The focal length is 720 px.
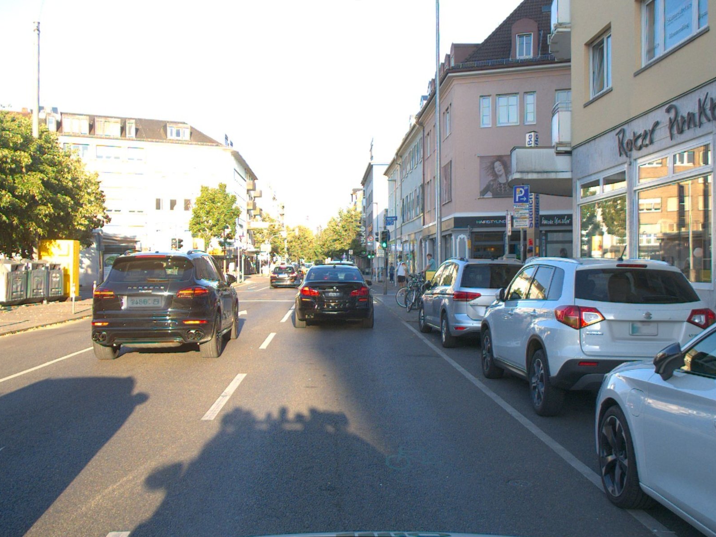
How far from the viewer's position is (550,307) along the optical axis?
7.52 metres

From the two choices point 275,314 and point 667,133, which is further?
point 275,314

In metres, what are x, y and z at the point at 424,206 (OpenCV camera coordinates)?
(4.63, -4.07, 50.29)

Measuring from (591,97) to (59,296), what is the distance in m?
21.1

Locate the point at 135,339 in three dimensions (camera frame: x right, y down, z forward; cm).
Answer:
(-328, 100, 1067)

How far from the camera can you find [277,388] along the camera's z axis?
348 inches

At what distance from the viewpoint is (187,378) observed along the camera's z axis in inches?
381

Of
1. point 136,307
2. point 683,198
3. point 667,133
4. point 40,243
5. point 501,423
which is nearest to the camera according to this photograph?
point 501,423

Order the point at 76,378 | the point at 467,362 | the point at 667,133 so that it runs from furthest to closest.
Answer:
the point at 667,133 > the point at 467,362 > the point at 76,378

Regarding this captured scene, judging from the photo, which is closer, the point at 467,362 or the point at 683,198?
the point at 467,362

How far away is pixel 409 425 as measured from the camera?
7.04m

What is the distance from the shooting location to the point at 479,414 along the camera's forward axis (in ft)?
24.8

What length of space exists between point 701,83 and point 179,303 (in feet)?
32.0

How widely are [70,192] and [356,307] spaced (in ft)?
67.6

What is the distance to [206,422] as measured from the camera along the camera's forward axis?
6.97m

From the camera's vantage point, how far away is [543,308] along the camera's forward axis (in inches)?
303

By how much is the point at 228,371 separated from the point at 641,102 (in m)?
10.5

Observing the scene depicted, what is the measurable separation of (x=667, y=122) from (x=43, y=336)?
14071mm

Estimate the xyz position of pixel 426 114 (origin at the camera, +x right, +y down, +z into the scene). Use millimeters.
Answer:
(4529, -9728, 47767)

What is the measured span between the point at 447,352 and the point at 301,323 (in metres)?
4.94

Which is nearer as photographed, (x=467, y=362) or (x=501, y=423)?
(x=501, y=423)

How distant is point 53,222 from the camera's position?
98.8ft

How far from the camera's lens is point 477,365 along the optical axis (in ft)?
36.9
